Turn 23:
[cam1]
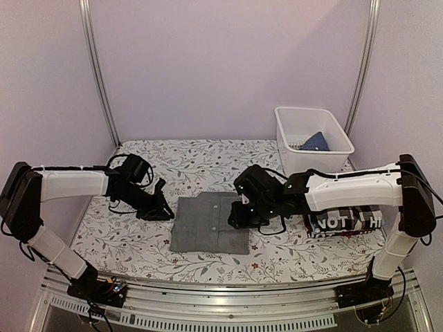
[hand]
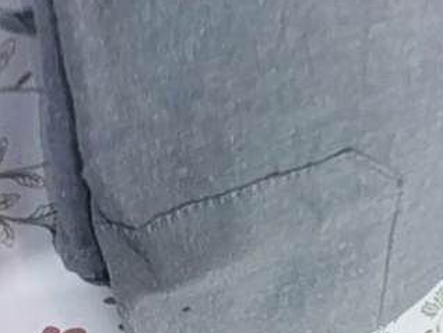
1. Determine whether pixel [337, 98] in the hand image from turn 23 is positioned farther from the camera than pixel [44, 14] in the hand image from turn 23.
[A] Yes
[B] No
A
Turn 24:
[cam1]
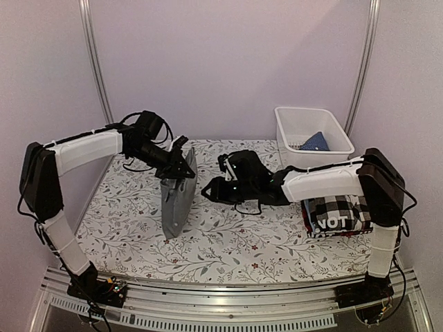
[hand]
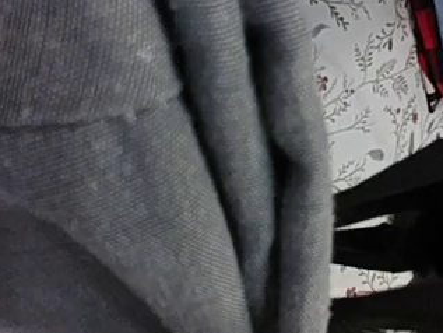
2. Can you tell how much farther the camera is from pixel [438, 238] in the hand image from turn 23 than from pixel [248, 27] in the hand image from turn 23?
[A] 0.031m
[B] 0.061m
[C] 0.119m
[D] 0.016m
B
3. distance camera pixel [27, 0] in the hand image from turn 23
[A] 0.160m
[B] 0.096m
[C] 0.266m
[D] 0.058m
B
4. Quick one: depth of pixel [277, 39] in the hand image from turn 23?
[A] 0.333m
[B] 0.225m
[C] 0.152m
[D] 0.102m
D
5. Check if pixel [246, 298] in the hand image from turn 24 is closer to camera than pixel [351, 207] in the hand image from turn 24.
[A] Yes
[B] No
A
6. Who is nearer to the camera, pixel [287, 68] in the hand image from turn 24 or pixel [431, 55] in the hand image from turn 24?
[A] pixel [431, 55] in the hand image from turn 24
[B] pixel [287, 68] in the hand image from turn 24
B
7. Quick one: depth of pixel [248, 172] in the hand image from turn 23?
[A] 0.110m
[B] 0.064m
A
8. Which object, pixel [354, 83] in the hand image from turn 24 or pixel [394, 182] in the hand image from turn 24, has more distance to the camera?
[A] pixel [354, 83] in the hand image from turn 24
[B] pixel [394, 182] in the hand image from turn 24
A
